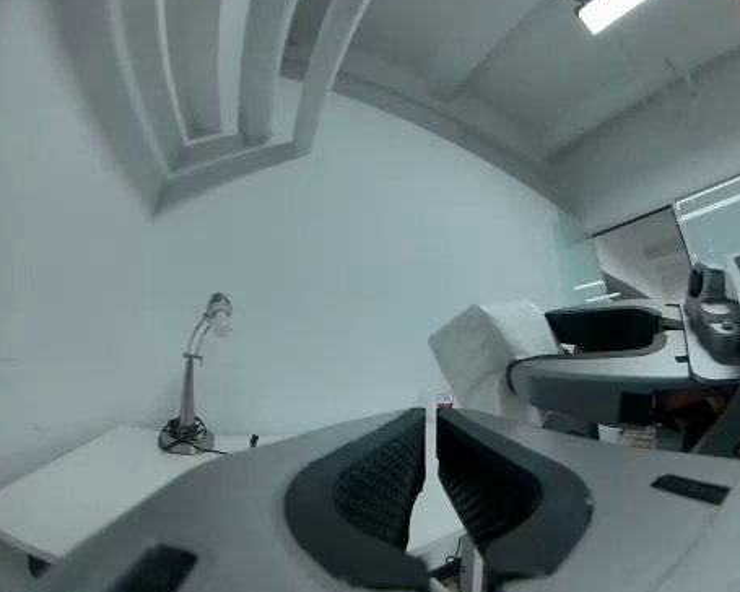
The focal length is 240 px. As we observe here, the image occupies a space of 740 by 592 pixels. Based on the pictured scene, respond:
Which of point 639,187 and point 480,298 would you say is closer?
point 480,298

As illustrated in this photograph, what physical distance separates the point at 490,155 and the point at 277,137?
1.687m

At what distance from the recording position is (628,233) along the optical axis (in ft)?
8.616

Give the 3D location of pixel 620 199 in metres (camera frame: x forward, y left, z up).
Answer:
(1.546, -2.430, 0.994)

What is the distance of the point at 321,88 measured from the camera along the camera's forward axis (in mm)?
714

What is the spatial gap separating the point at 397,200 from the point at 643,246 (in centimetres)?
502.5

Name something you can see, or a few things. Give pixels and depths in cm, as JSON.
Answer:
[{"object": "tissue pack", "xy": [487, 347], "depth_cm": 12.7}]

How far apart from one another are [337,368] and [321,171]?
81.9 cm

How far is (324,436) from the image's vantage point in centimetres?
8.0

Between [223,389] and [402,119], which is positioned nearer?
[223,389]

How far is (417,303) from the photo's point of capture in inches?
41.48

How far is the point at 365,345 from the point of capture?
940 millimetres

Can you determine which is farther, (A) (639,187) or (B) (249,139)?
(A) (639,187)

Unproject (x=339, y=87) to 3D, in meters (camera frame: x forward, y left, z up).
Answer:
(1.347, 0.270, 1.354)

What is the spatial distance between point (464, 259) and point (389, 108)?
119.8 centimetres

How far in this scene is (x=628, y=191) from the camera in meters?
1.464

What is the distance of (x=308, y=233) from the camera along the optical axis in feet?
3.145

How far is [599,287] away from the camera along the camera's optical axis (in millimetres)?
1739
